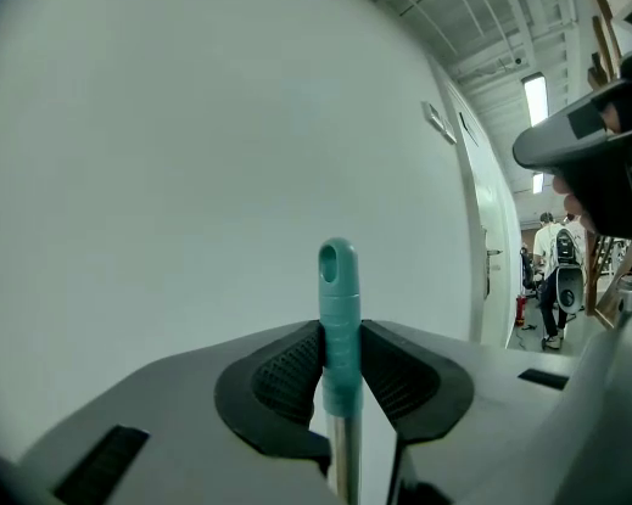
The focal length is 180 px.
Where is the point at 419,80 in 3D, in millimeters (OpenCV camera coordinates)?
(381, -660, 456)

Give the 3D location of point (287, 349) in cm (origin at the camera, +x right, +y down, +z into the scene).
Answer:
(-1.3, 4.4, 8.0)

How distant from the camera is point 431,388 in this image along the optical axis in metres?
0.053

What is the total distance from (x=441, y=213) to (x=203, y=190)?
1.614 feet

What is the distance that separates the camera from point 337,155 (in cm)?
23.7

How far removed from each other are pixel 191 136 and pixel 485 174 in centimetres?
151.3

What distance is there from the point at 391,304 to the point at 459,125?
878mm

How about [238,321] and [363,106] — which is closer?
[238,321]

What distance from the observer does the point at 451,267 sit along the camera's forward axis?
40.8 centimetres

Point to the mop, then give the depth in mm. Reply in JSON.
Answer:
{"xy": [337, 287], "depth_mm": 103}

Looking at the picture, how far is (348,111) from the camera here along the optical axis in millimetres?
253

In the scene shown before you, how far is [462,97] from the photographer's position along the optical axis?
849mm

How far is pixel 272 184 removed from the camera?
19.0cm

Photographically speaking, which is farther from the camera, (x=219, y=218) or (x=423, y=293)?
(x=423, y=293)

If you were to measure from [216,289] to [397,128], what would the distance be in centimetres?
44.2

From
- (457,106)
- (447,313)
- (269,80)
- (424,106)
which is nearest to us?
(269,80)

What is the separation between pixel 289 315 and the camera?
0.192 m

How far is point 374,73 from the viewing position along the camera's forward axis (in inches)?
12.05
